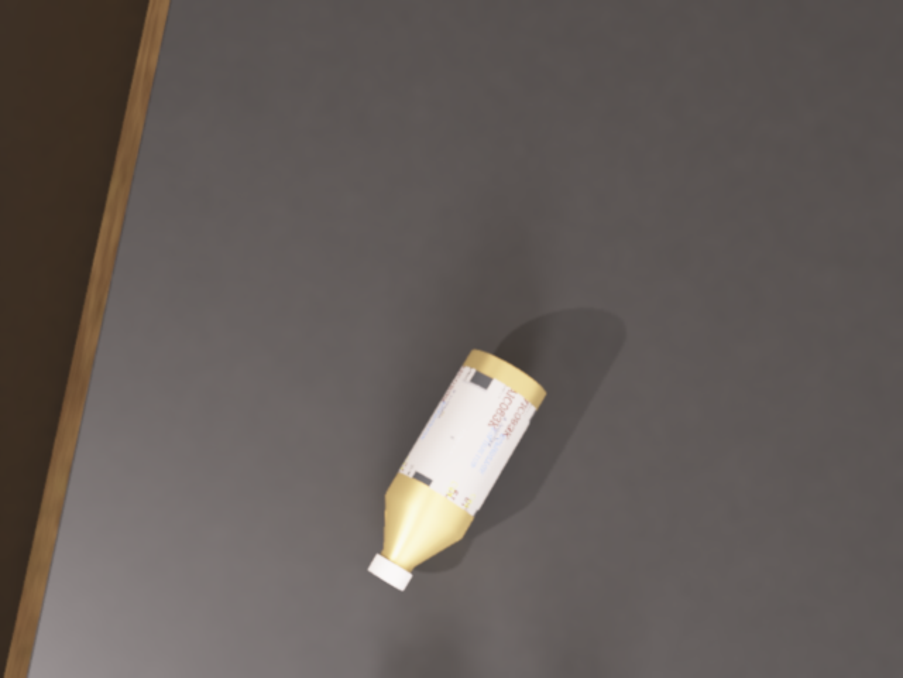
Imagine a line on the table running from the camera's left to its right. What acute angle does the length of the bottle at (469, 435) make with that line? 59°
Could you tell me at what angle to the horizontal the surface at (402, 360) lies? 0°
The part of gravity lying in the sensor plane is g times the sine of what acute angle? 10°
